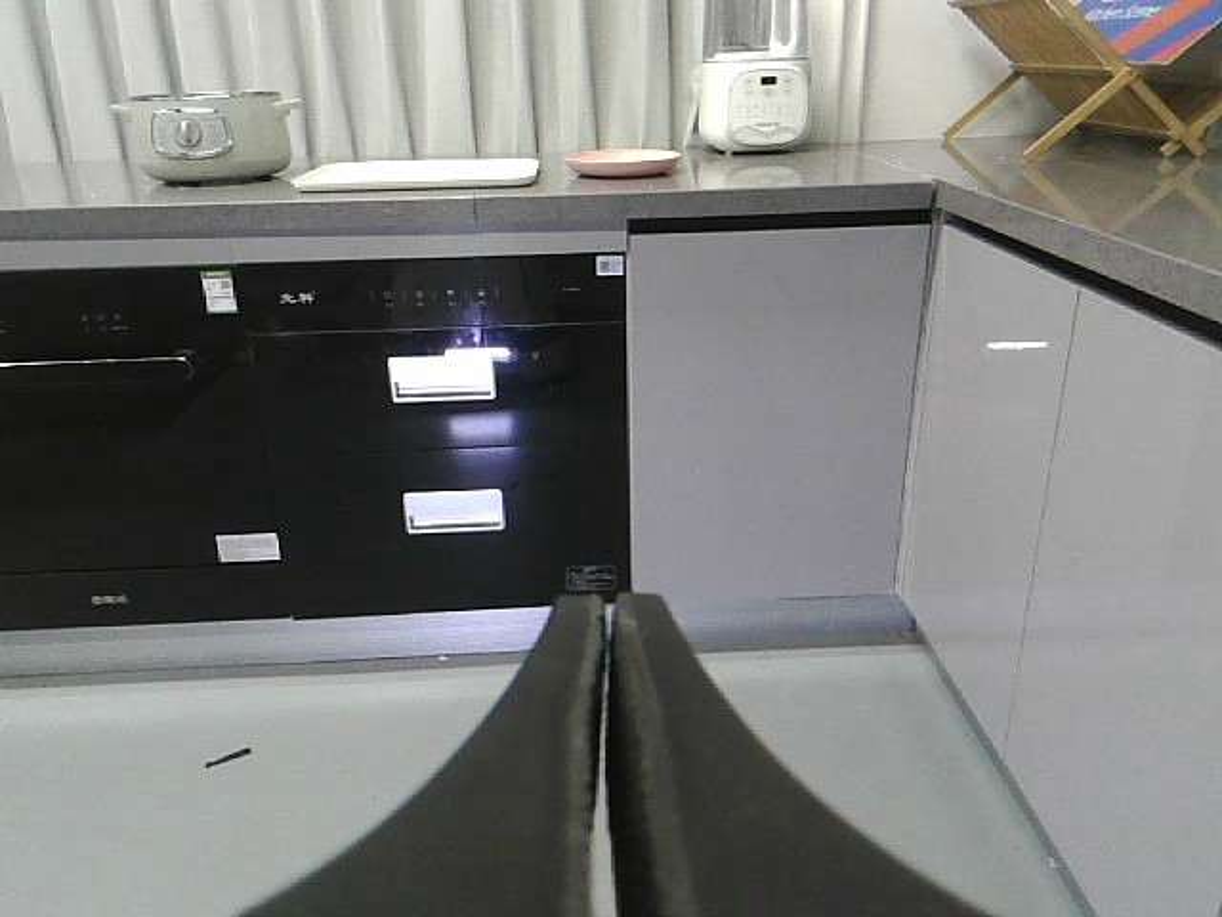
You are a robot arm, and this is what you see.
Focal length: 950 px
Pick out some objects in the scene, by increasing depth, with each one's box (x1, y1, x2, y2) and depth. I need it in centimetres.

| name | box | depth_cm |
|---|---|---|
| silver cooking pot | [111, 92, 300, 183] | 149.6 |
| black oven | [237, 254, 630, 617] | 152.9 |
| black oven | [0, 267, 284, 629] | 153.0 |
| white cutting board | [292, 159, 538, 191] | 157.0 |
| wooden rack | [943, 0, 1222, 160] | 161.2 |
| white blender | [697, 0, 810, 153] | 172.5 |

